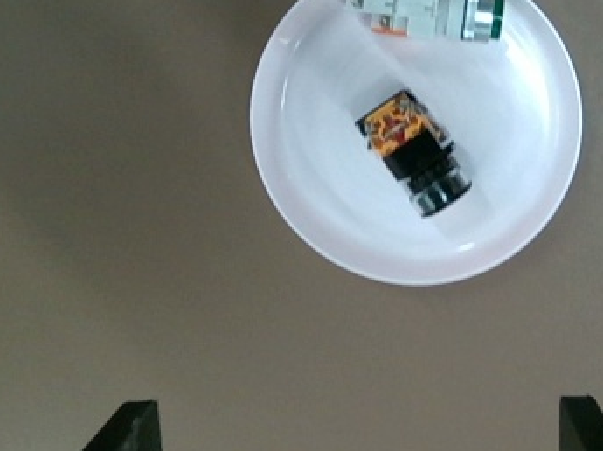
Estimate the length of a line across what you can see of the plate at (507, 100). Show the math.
True size ≈ 18.5 cm
Edges: (250, 118), (582, 118)
Apparent size = 582 - 250 = 332 px
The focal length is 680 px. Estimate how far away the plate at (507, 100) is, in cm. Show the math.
Distance from the camera = focal length * true size / apparent size = 680 * 18.5 / 332 = 37.9 cm
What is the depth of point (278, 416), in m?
0.436
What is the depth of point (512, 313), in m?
0.407
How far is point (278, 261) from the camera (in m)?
0.417
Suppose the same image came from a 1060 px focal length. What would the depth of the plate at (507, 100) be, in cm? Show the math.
Distance from the camera = focal length * true size / apparent size = 1060 * 18.5 / 332 = 59.1 cm
